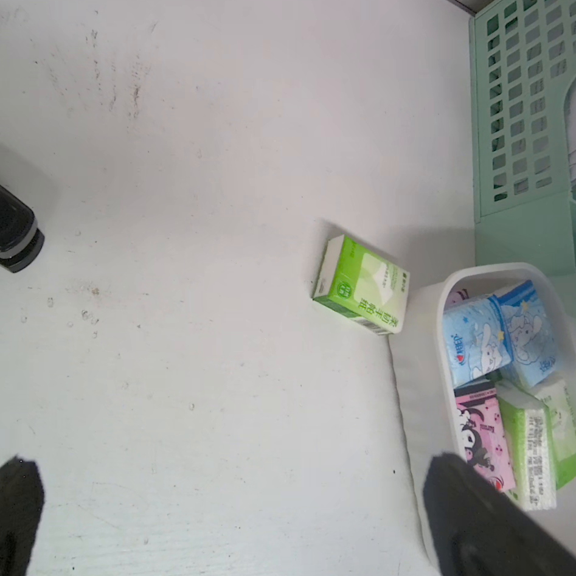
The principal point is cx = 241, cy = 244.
<question>In centimeters, what is the displacement from the camera's optical center to the green pack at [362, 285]? Use the axes x right, y down, z forward.</question>
<answer>(10.1, 3.2, 32.6)</answer>
